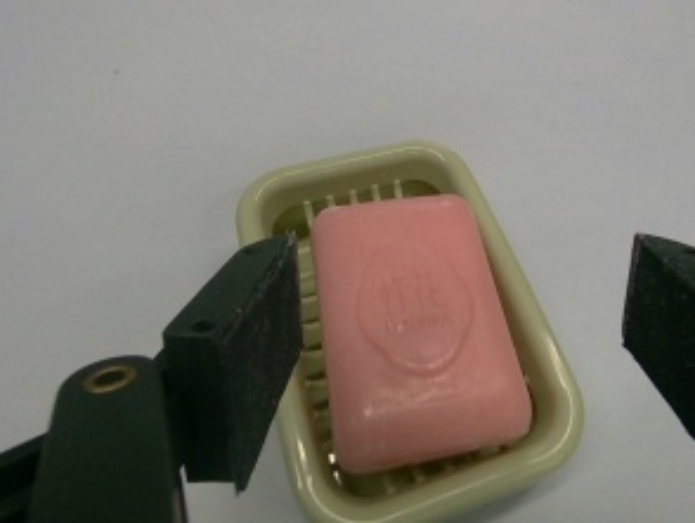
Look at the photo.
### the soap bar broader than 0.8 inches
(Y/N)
Y.

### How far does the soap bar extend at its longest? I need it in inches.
2.8 inches.

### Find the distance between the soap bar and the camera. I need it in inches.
5.0 inches.

